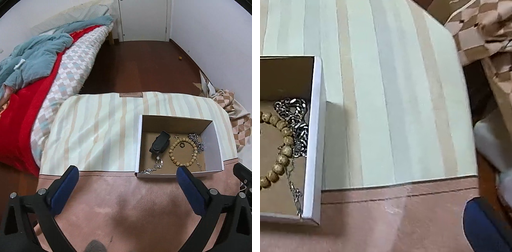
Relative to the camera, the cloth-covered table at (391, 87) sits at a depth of 291 millimetres.
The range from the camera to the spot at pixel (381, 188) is 252 millimetres.
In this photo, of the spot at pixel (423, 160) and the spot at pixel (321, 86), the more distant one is the spot at pixel (423, 160).
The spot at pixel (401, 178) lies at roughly 257 millimetres from the camera.
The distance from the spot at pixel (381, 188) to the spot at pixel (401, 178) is 20 millimetres.
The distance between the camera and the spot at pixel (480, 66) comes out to 620 millimetres.
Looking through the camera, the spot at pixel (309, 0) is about 328 millimetres away.
